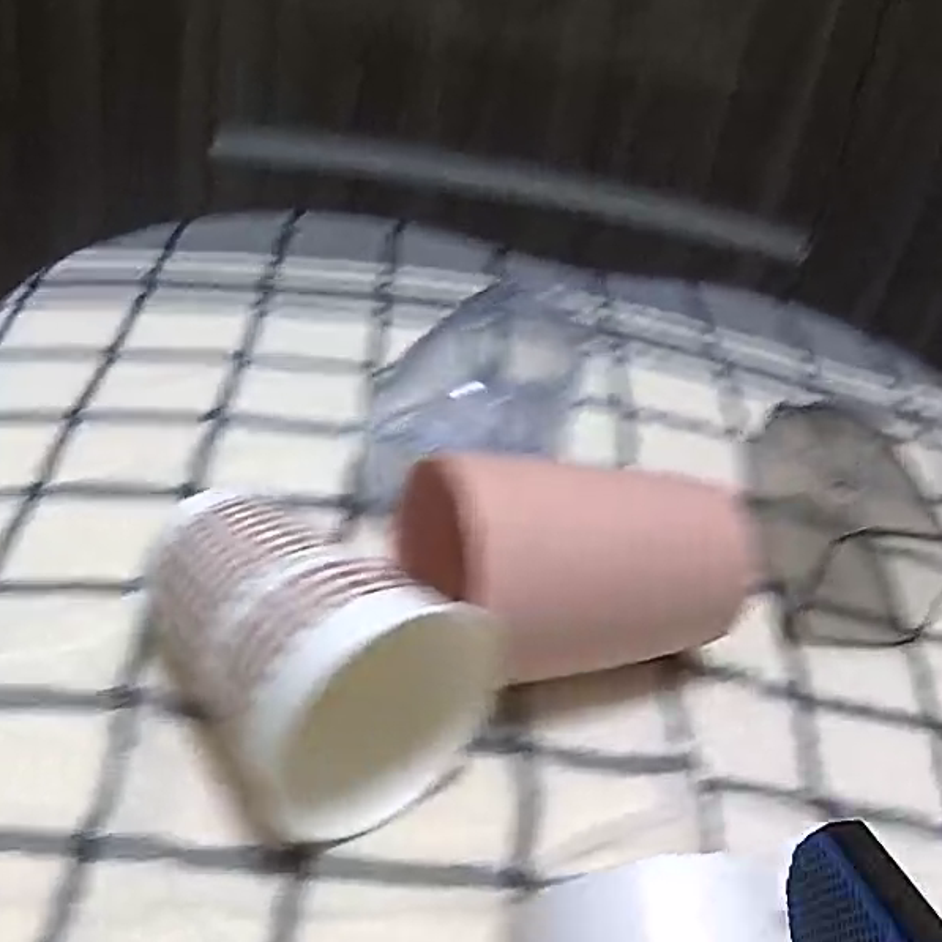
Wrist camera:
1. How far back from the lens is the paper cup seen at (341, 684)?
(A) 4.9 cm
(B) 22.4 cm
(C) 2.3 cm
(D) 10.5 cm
(B)
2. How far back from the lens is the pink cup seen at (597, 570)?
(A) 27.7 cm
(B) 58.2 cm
(A)
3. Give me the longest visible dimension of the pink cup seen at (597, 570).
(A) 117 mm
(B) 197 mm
(A)
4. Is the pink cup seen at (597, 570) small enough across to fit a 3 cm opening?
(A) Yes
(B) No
(B)
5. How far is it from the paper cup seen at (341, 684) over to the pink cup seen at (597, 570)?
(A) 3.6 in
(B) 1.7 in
(A)
